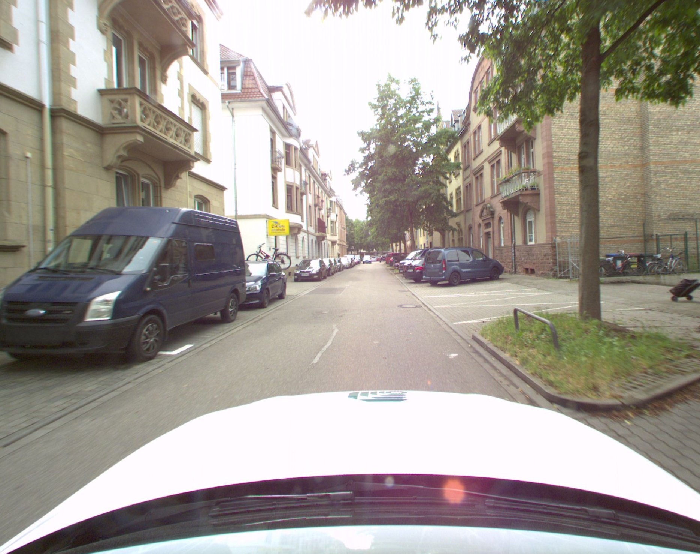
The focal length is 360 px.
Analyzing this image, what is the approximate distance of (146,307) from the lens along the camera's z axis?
5.78 metres

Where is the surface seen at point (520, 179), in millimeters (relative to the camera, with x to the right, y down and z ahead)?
(9656, -5439, 19656)

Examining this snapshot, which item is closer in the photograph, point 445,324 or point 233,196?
point 445,324

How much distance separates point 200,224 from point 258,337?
8.36 feet

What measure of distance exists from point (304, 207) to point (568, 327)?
107 ft

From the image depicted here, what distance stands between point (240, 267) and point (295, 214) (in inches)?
794

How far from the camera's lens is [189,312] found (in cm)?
706

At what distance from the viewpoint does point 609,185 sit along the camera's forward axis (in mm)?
16003

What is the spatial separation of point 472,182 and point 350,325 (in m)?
23.5

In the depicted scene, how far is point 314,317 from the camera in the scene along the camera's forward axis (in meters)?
9.75

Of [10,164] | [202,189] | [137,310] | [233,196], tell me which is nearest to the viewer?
[137,310]

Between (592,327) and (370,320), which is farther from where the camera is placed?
(370,320)

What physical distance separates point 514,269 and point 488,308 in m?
12.3

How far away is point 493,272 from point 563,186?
5.16 meters

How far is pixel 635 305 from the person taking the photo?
847 cm

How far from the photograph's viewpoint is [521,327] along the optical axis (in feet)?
20.9

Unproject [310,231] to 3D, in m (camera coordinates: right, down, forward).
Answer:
(-4.18, -4.80, 39.12)

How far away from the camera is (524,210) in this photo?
19.2 metres

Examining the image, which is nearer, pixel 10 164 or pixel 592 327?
pixel 592 327

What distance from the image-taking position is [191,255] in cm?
705

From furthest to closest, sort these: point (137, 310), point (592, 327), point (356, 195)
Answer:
point (356, 195)
point (137, 310)
point (592, 327)

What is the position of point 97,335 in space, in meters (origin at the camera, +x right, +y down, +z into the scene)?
(-3.35, 0.76, 5.14)

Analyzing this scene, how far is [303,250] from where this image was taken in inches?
1405
